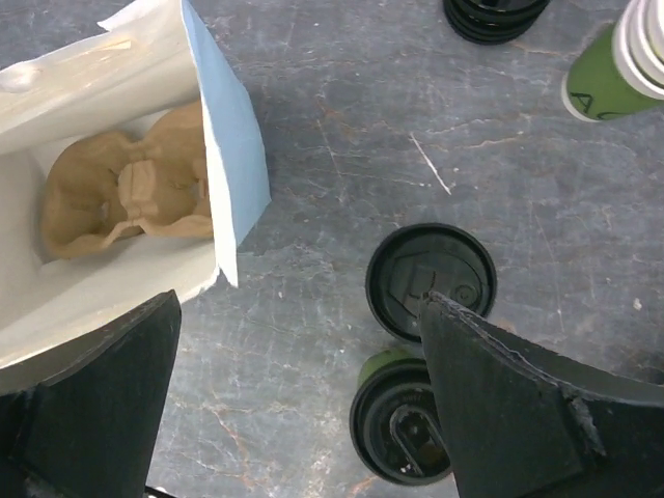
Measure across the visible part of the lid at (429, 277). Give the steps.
Physical span ≈ 8.7 cm
Opposite edges: (368, 301), (488, 254)
Apparent span = √((488 − 368)² + (301 − 254)²) = 129 px
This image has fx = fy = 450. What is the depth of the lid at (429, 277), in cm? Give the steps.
Distance from the camera = focal length × physical span ÷ apparent span = 450 × 8.7 ÷ 129 = 30.3 cm
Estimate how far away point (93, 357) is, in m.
0.089
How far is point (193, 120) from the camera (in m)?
0.350
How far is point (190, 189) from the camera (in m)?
0.377
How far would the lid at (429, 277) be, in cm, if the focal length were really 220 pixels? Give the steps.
Distance from the camera = focal length × physical span ÷ apparent span = 220 × 8.7 ÷ 129 = 14.8 cm
